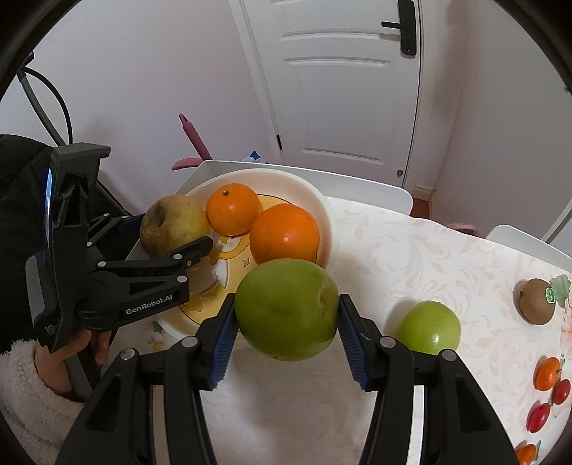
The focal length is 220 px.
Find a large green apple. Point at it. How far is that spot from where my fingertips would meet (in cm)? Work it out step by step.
Where the fingertips would meet: at (288, 304), depth ~ 12.9 cm
Large green apple: at (285, 300), depth ~ 9.2 cm
Ahead = object depth - fingertip depth = 9.2 - 12.9 = -3.7 cm
Right of the fingertips ~ -0.2 cm
Down from the fingertips ~ -1.2 cm
Straight-line distance = sqrt(ahead**2 + right**2 + down**2) = sqrt((-3.7)**2 + (-0.2)**2 + (-1.2)**2) = 3.9 cm
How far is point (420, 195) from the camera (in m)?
1.10
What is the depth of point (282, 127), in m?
1.13
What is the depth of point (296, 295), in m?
0.09
